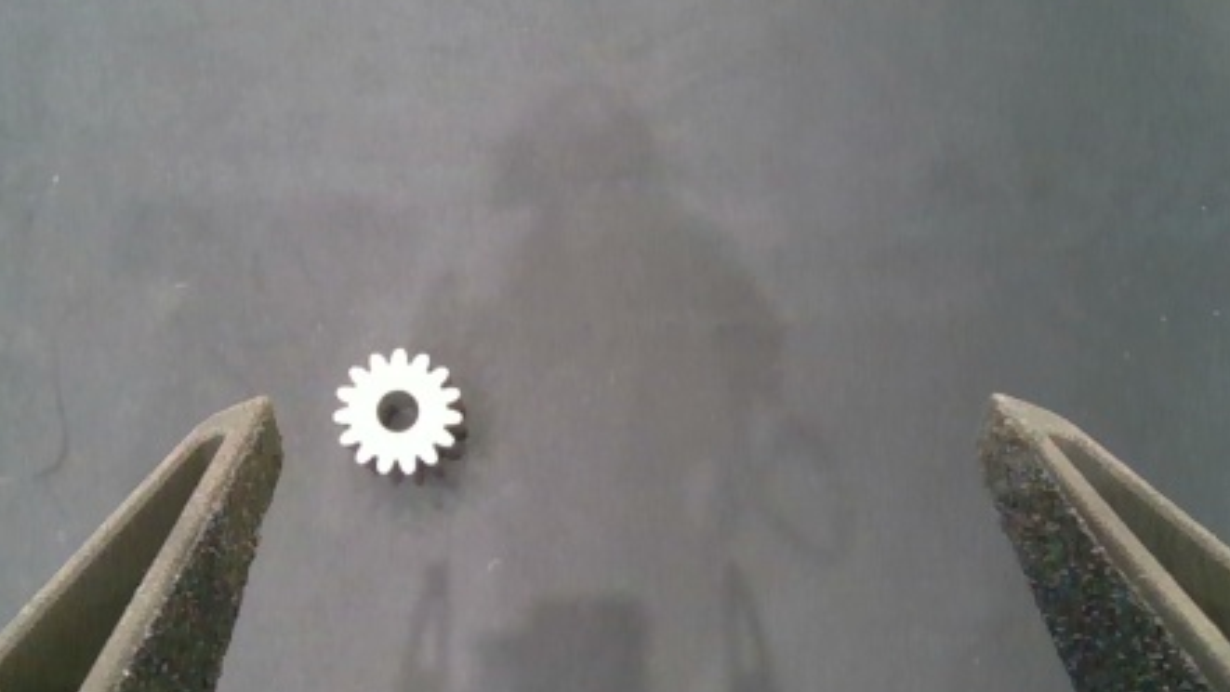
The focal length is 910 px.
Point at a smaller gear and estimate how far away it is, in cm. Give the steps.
Position in the image: (400, 414)
Opposite edges: (346, 427), (460, 398)
Span in the image = sqrt((460 - 346)**2 + (427 - 398)**2) = 118 px
True span ~ 3.9 cm
Depth = focal length * true span / span in the image = 910 * 3.9 / 118 = 30.1 cm
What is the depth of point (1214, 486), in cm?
32.7
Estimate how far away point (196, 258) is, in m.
0.334
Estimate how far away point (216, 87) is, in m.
0.343
